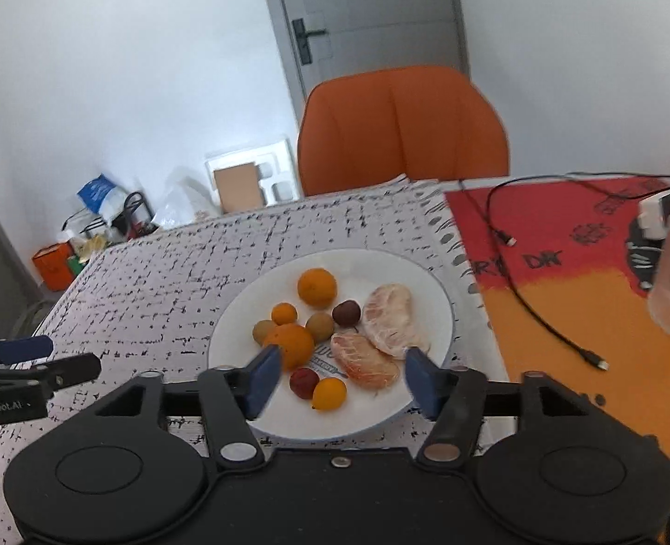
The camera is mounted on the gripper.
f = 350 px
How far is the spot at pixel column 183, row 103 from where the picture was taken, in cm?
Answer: It's about 152.7 cm away.
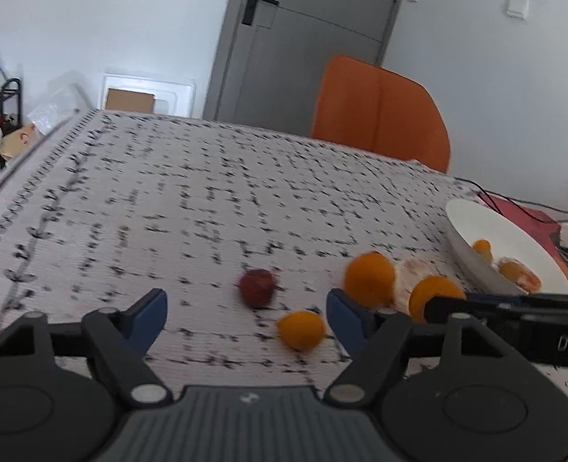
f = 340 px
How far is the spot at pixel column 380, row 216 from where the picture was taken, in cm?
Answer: It's about 36.8 cm away.
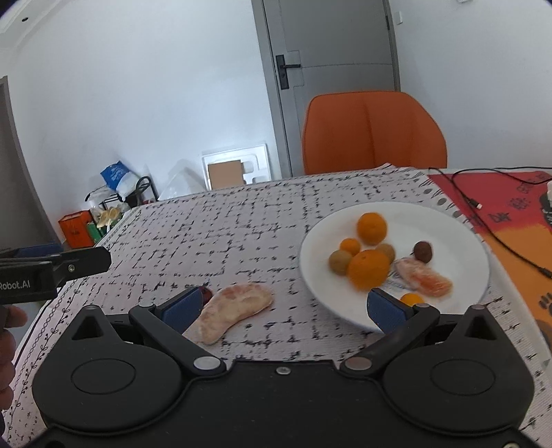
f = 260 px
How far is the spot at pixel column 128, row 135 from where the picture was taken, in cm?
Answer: It's about 162.4 cm away.
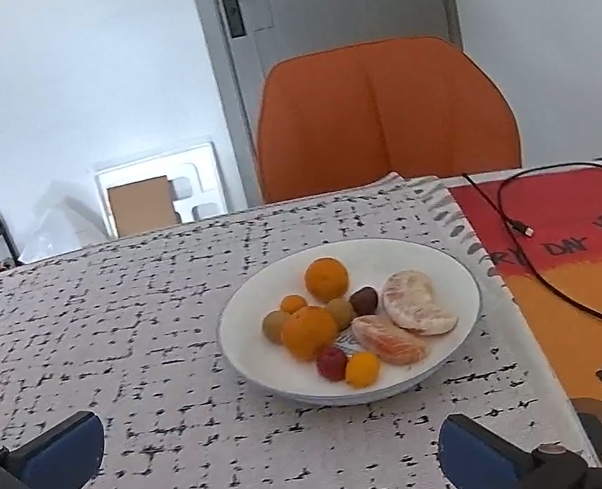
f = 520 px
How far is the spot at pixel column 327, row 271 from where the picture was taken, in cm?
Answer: It's about 45.4 cm away.
